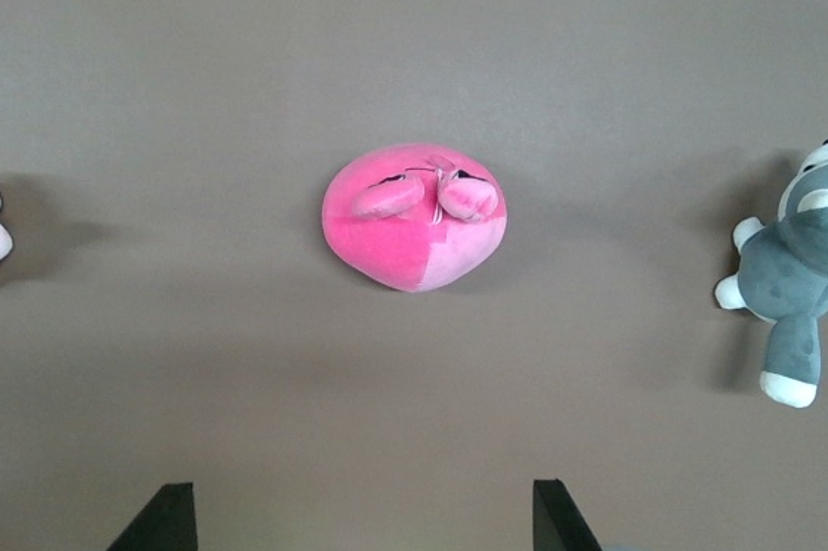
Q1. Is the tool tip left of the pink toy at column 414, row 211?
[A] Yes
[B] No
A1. A

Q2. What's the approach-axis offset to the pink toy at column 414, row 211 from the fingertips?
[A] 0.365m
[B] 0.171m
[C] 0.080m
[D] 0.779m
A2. A

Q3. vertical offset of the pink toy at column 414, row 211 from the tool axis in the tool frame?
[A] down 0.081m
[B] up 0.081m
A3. B

